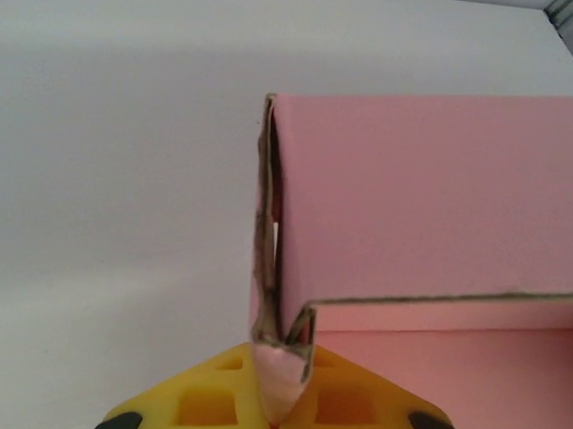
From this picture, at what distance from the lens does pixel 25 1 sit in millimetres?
307

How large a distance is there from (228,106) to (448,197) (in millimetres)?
297

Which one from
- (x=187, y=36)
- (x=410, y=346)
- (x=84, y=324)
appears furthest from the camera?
(x=187, y=36)

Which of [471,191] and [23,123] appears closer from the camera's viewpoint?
[471,191]

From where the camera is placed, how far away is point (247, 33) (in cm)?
38.5

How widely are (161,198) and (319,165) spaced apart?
23.5 centimetres

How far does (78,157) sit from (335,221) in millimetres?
260

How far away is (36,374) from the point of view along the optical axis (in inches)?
8.59

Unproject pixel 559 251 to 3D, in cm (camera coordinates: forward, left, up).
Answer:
(6.2, -4.0, -0.5)

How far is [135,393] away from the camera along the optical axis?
23.2 cm

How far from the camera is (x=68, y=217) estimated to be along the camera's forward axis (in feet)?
0.844

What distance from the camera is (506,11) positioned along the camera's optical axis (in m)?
0.607

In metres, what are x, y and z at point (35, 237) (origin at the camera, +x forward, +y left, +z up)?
(0.245, 0.149, -0.014)

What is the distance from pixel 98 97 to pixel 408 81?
0.309m

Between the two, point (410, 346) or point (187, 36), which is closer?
point (410, 346)

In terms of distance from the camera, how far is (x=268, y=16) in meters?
0.406

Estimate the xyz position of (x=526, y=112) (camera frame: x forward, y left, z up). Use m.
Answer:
(0.080, -0.045, 0.019)

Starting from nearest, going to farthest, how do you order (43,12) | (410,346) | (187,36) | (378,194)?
(378,194), (410,346), (43,12), (187,36)

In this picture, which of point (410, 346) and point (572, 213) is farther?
point (410, 346)

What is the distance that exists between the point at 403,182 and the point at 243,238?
23.7cm

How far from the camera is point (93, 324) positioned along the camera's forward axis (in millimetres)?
238

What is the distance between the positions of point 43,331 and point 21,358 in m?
0.016

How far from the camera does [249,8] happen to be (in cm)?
40.1
